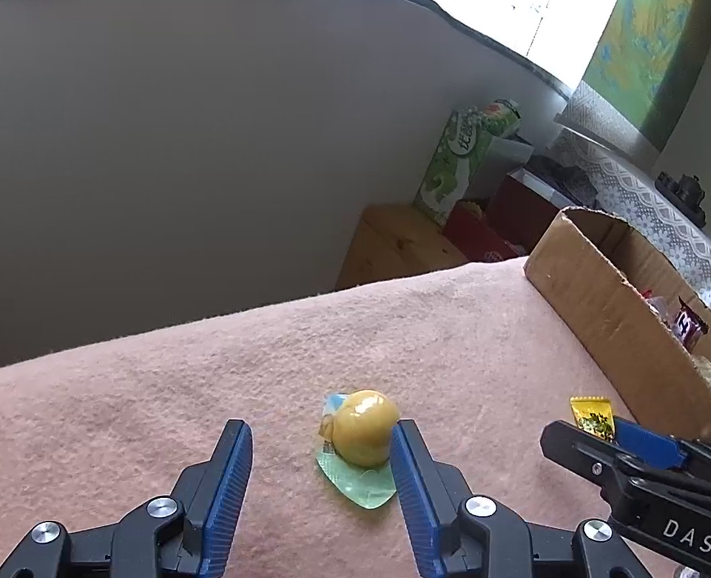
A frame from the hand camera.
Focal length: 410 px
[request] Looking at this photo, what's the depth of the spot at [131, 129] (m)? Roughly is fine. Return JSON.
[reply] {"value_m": 0.44}
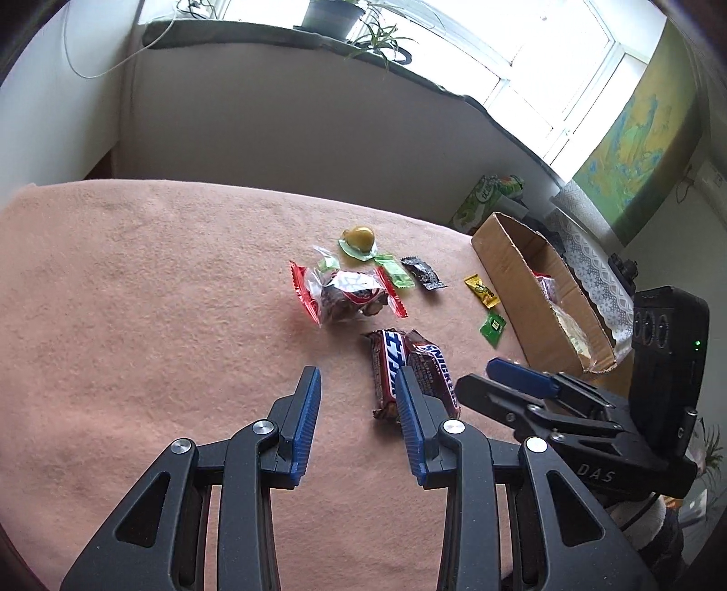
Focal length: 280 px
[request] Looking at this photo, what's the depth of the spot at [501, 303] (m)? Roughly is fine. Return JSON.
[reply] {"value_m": 0.32}
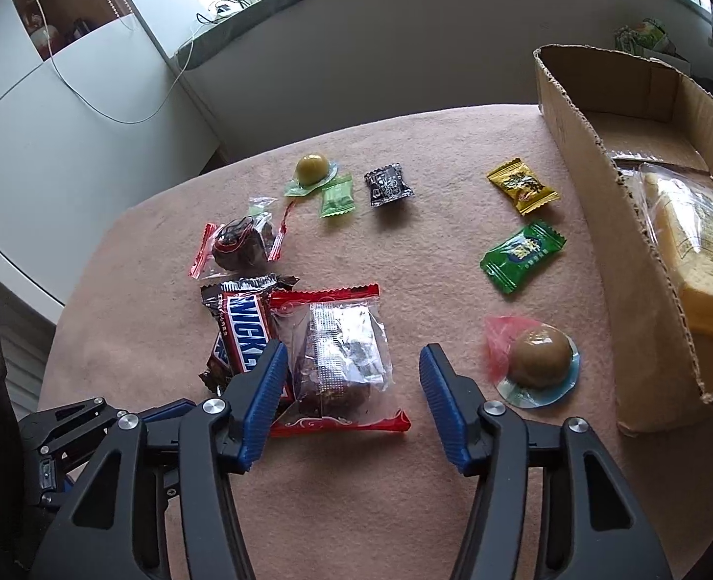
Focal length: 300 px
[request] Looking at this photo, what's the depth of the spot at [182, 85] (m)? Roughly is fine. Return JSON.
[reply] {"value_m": 0.56}
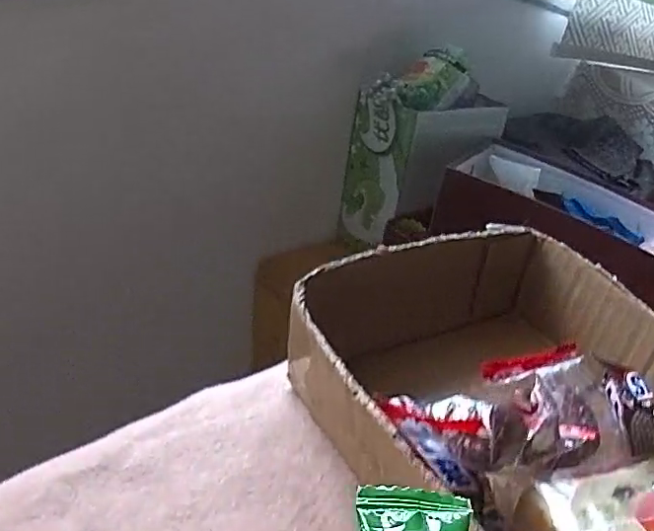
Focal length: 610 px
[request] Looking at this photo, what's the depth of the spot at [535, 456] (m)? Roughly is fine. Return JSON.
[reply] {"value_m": 0.22}
